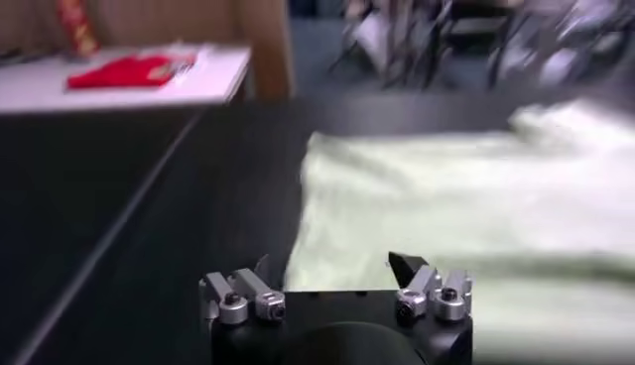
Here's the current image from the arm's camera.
* **point 37,188 or the shirt @ 466,199 farther away:** Point 37,188.
* **camera depth of point 562,80:** 248.6 cm.
* **point 143,336 depth estimate:** 27.0 cm.
* **point 568,316 camera distance:** 24.5 cm.
* **depth of point 308,120:** 58.4 cm.
* **camera depth of point 606,60:** 263.5 cm.
* **point 125,309 range from camera:** 29.2 cm.
